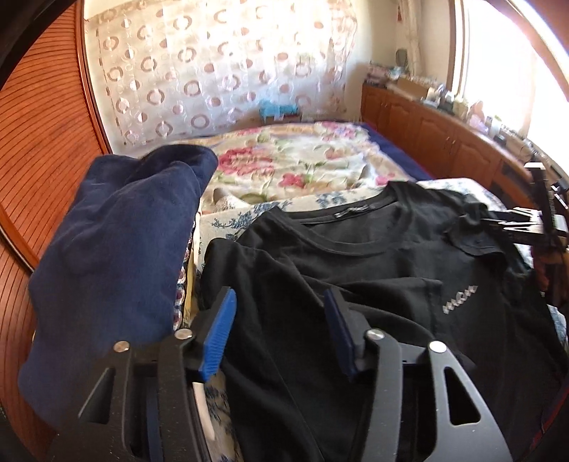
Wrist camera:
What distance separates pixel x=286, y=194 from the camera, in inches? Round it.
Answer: 28 inches
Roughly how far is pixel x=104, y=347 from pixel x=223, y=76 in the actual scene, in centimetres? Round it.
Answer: 180 centimetres
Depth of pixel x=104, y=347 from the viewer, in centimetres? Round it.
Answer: 7 centimetres
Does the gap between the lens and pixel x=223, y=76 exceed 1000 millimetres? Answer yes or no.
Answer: Yes
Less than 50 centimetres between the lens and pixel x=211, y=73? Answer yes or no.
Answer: No
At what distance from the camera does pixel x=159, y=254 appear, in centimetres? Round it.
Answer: 12 centimetres
